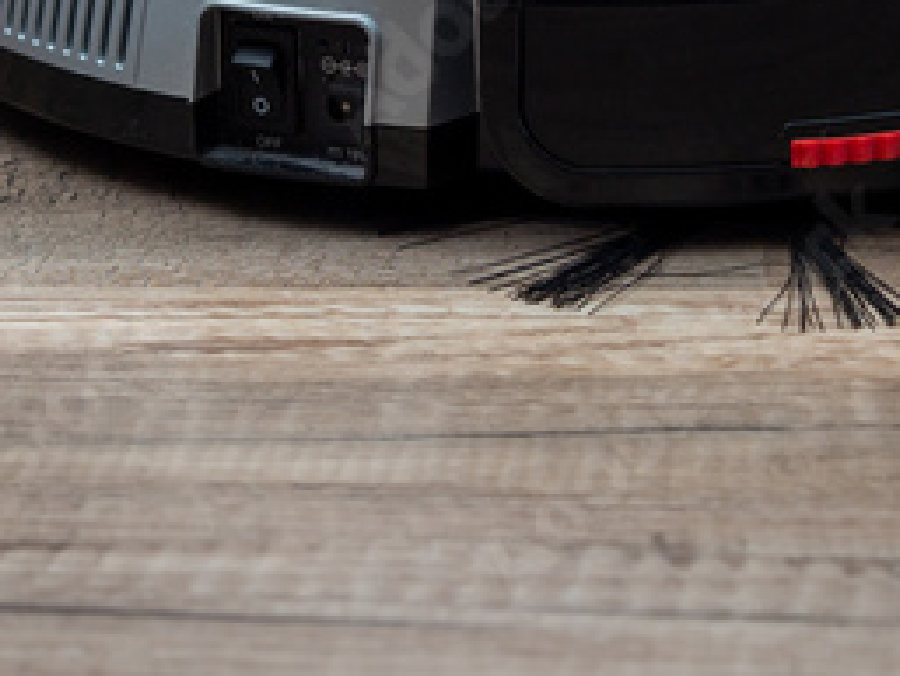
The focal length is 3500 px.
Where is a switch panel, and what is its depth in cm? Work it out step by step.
Location: (288, 92)
Edge pixels: (208, 26), (369, 162)
Size in pixels = √((369 - 208)² + (162 - 26)²) = 211 px
Real size ≈ 4.4 cm
Distance = focal length · real size / size in pixels = 3500 · 4.4 / 211 = 73.0 cm
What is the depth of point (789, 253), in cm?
72.6
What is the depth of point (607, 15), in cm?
70.3
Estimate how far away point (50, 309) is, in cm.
71.4
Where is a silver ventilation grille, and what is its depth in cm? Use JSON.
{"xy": [68, 1], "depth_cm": 75.7}
